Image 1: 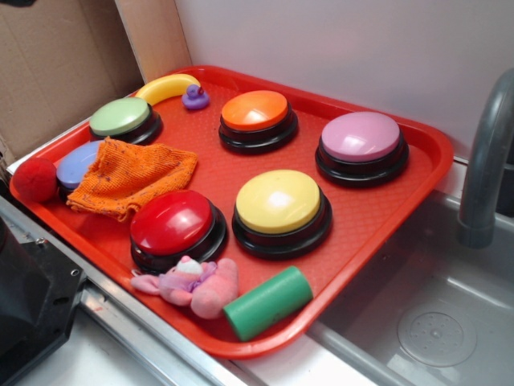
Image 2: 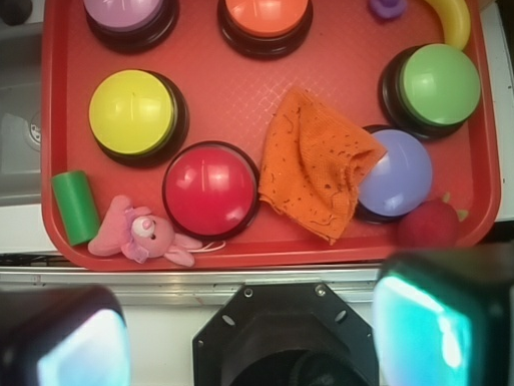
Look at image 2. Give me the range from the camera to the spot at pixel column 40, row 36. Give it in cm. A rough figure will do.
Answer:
Relative to the camera, the spot at pixel column 40, row 36 sits at a depth of 31 centimetres.
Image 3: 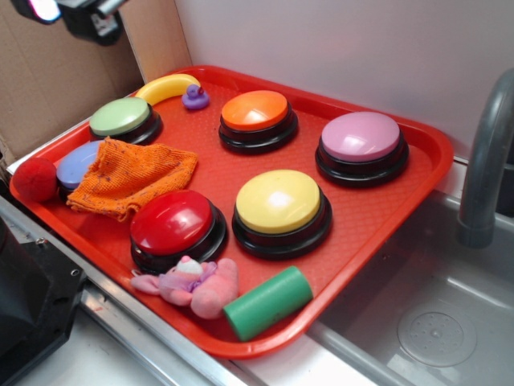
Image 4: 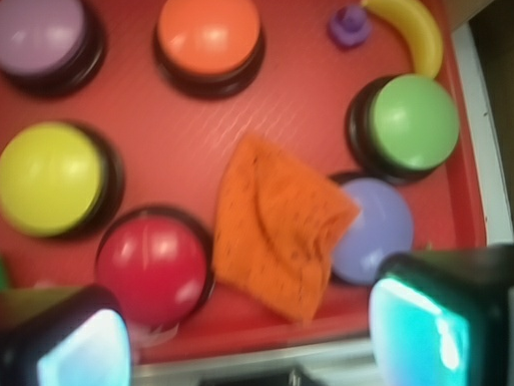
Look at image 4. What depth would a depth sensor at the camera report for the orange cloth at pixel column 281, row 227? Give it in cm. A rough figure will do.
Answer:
The orange cloth at pixel column 281, row 227 sits 22 centimetres from the camera.
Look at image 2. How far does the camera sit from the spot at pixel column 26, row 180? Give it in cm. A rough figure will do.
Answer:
The distance between the lens and the spot at pixel column 26, row 180 is 30 centimetres.
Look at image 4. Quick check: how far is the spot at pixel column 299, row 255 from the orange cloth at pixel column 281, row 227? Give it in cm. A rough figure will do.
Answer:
distance from the spot at pixel column 299, row 255 to the orange cloth at pixel column 281, row 227 is roughly 2 centimetres
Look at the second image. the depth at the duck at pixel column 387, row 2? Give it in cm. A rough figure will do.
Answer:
The distance between the lens and the duck at pixel column 387, row 2 is 29 centimetres.
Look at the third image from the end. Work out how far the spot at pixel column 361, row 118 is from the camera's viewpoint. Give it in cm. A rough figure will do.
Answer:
The z-distance from the camera to the spot at pixel column 361, row 118 is 30 centimetres.
